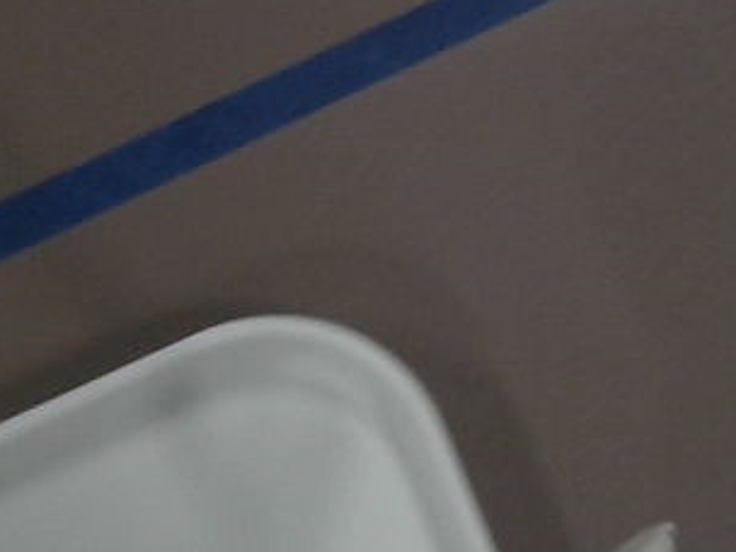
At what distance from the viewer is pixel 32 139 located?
0.215 m

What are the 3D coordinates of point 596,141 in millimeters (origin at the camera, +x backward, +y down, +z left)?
(-216, -26, -44)

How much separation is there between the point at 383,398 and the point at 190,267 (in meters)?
0.043

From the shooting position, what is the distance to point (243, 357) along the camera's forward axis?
0.682ft

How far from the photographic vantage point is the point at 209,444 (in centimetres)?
21.1

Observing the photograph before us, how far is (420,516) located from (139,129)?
3.51 inches

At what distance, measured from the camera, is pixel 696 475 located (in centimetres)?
21.3

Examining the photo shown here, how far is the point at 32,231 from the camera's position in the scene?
214 millimetres

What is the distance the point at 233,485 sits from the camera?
0.691 feet

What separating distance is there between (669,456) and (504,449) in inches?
1.27

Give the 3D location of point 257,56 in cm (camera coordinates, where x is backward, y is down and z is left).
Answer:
(-21.6, -4.1, 2.1)

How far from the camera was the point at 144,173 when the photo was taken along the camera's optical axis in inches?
8.46

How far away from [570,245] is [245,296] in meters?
0.062

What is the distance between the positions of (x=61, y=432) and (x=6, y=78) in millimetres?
66

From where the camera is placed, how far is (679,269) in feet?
0.705

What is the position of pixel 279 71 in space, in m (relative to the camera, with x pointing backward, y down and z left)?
(-0.216, -0.039, 0.017)

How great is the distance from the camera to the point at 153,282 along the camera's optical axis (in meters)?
0.214
